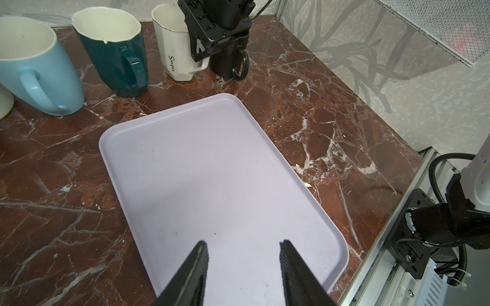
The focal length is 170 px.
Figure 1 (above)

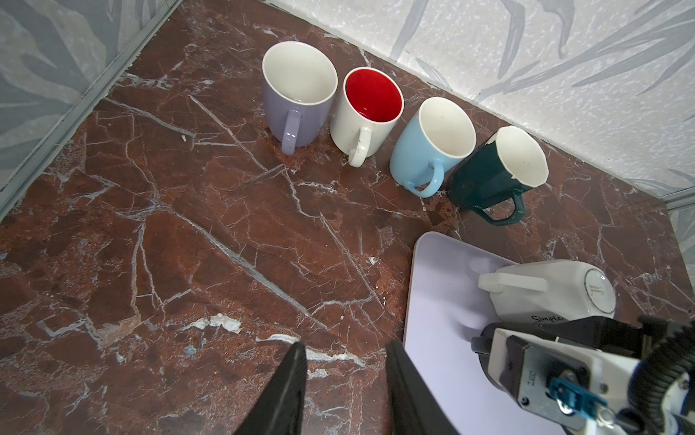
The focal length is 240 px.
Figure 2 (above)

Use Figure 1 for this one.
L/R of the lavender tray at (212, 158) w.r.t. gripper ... left
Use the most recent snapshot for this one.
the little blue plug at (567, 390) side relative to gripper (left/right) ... right
